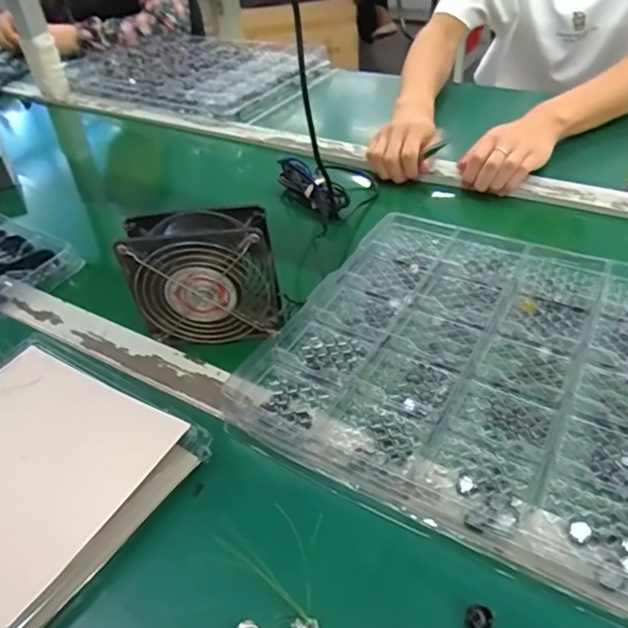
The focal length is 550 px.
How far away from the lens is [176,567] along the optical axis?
1.113 feet

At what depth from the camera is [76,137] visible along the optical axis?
1.17 m

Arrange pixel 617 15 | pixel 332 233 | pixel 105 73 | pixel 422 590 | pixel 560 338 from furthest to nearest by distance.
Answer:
pixel 105 73, pixel 617 15, pixel 332 233, pixel 560 338, pixel 422 590

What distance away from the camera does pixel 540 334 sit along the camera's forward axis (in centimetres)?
46.5

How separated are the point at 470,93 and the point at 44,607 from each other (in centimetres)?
99.9

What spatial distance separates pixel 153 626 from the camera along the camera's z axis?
1.042 feet

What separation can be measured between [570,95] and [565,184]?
0.16 meters

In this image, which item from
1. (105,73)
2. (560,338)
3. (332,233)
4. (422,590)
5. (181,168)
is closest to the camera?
(422,590)

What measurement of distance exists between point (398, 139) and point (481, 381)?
0.41m

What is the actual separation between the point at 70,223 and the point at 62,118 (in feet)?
1.66

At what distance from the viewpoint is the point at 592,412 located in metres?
0.40

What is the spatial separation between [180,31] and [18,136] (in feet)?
1.51

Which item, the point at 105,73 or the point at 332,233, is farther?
the point at 105,73

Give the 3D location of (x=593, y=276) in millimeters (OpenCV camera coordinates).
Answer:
(256, -34, 508)

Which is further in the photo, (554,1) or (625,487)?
(554,1)

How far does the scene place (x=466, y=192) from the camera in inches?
27.91

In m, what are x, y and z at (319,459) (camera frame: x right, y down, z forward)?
(0.004, 0.104, 0.396)

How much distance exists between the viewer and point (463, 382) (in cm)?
41.9

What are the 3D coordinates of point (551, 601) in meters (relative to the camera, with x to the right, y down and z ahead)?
(0.134, 0.162, 0.313)

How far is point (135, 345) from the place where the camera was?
0.51 meters

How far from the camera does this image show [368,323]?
0.48 metres

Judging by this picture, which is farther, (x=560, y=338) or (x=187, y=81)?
(x=187, y=81)

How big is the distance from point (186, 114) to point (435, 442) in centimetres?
80.4
